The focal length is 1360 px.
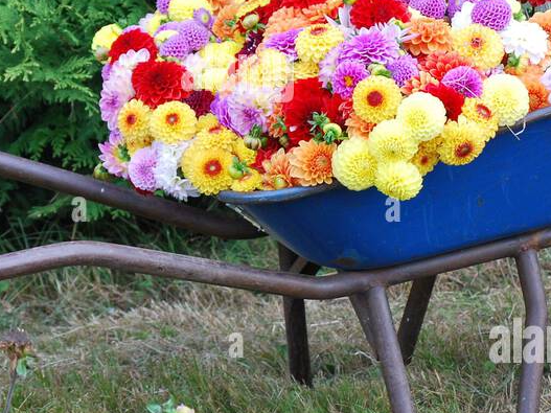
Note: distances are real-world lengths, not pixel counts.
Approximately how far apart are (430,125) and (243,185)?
38 cm

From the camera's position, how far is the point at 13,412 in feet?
10.3

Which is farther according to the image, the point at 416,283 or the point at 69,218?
the point at 69,218

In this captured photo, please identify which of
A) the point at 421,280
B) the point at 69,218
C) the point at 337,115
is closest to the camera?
the point at 337,115

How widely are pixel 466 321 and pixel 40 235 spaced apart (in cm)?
125

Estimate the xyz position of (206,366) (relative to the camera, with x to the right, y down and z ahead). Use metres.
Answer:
(-0.17, 0.39, 3.35)

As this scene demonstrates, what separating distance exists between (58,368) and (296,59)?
1.25 meters

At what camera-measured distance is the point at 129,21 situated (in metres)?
3.68

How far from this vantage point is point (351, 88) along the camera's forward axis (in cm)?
242

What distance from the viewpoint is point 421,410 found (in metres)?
3.07

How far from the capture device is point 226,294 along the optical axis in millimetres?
3903

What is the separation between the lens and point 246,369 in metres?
3.35

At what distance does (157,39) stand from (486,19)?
0.66 meters

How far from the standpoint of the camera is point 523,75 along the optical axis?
8.43ft

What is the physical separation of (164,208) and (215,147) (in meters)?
0.24

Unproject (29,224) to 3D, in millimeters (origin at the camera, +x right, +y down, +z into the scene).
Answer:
(-710, 51, 3924)

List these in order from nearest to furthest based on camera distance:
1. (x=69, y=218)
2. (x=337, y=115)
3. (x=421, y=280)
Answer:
(x=337, y=115)
(x=421, y=280)
(x=69, y=218)

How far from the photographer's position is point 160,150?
8.39 feet

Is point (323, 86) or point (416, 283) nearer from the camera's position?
point (323, 86)

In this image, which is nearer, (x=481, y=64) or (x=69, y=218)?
(x=481, y=64)

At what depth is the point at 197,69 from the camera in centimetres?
260

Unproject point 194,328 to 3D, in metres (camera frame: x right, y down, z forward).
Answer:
(-0.22, 0.33, 3.68)

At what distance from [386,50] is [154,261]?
1.84 ft
